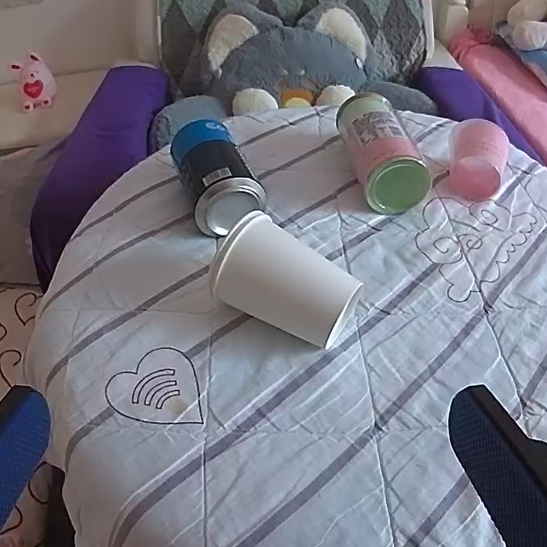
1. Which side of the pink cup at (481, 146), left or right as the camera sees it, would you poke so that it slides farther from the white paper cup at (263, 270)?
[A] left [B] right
[A]
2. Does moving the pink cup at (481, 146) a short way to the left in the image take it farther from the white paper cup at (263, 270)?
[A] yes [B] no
[B]
